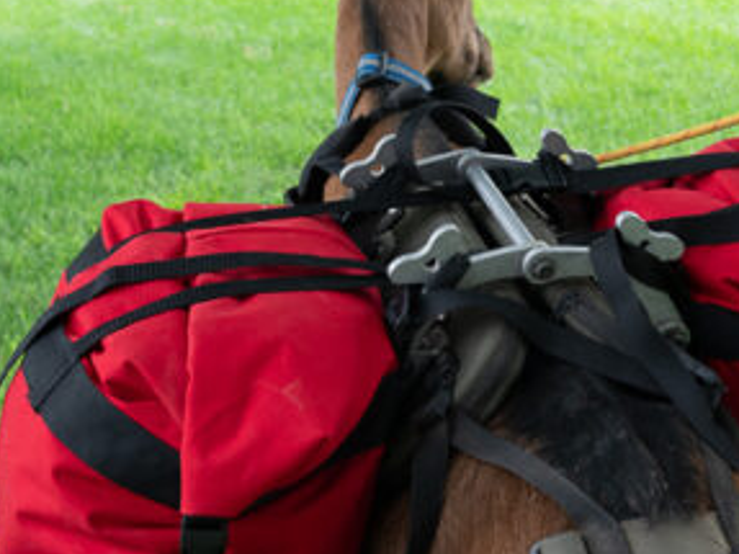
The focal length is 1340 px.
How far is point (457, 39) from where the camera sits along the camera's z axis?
143 inches

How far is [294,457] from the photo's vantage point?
5.42 ft

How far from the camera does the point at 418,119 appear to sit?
8.19 feet

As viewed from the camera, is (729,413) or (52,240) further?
(52,240)

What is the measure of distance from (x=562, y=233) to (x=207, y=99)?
16.9ft

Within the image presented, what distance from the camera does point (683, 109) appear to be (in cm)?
664

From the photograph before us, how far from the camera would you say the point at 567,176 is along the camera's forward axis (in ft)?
7.59

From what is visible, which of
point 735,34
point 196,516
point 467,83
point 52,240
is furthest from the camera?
point 735,34

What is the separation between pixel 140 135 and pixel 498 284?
4.99 meters

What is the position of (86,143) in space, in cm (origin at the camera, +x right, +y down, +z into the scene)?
(-136, -64, 668)

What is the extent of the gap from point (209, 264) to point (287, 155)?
14.7ft

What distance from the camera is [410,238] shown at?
2.37 metres

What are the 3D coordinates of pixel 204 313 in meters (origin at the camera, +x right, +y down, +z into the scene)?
(-0.21, 0.05, 1.75)

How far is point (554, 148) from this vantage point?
2.32 metres

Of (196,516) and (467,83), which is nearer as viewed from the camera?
(196,516)

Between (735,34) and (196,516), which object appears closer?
(196,516)

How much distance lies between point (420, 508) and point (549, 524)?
178 millimetres

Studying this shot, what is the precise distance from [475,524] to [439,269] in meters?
0.36

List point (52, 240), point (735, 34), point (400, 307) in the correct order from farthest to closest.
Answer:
point (735, 34) → point (52, 240) → point (400, 307)

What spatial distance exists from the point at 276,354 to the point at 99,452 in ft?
0.85

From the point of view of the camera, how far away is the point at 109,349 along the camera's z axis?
5.84ft

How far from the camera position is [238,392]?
5.52 feet

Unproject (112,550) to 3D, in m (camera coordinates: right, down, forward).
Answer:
(-0.33, 0.36, 1.77)
